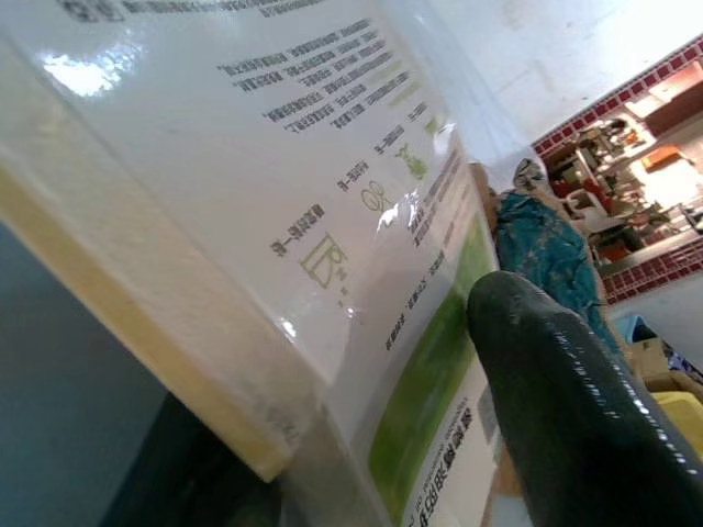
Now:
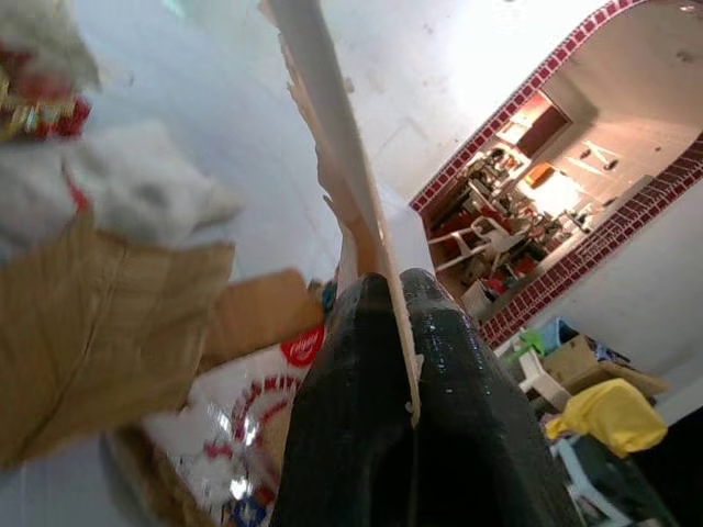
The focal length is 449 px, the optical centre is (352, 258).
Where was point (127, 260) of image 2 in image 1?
hidden
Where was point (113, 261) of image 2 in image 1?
hidden
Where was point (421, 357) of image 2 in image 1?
on the gripper
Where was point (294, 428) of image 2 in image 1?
on the gripper
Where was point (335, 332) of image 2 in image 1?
on the gripper
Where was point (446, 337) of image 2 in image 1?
on the gripper
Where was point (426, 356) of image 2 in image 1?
on the gripper
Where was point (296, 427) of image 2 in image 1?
on the gripper
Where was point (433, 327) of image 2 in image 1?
on the gripper
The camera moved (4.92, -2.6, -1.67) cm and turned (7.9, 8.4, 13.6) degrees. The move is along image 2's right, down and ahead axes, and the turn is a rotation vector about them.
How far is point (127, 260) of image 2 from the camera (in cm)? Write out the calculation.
In image 1: hidden, so can't triangulate
Estimated depth ≈ 17.4 cm
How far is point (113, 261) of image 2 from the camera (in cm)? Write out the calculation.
In image 1: hidden, so can't triangulate
Estimated depth ≈ 17.7 cm
